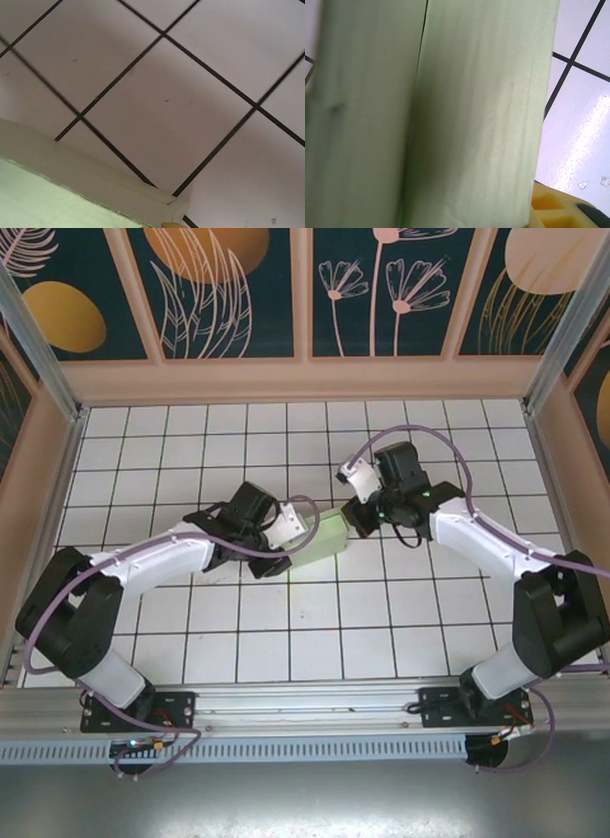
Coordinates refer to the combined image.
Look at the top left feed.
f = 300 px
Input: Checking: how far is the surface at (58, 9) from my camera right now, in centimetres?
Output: Around 28.3 centimetres
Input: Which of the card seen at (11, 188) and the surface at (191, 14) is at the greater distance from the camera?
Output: The surface at (191, 14)
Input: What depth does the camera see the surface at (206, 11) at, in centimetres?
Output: Around 26.4 centimetres
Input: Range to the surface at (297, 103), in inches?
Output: Around 9.0 inches
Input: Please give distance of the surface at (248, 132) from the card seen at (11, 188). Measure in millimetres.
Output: Around 171 millimetres
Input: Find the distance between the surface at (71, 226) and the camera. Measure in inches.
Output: Around 4.2 inches
